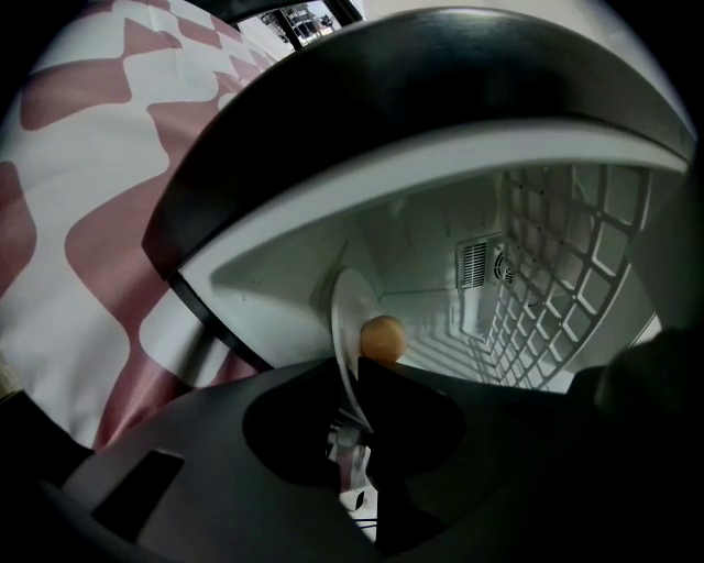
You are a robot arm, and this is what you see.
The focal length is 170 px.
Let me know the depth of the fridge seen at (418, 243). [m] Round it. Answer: 0.24 metres
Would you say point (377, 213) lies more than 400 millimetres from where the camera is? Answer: no
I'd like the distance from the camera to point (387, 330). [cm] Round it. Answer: 14 centimetres
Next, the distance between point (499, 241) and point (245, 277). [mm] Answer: 308 millimetres
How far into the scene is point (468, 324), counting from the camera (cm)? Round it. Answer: 32 centimetres
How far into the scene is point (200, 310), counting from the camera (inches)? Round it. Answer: 2 inches
